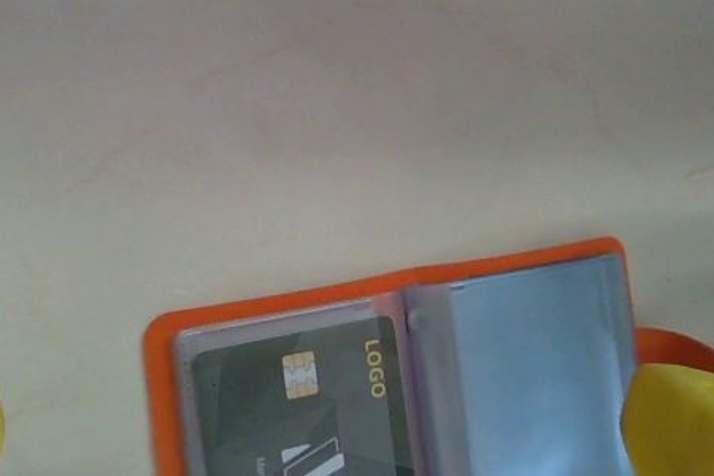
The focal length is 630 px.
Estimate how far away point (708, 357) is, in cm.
19.3
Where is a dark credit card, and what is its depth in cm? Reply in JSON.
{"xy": [299, 438], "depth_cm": 16.0}
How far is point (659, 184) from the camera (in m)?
0.210
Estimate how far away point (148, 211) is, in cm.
16.0
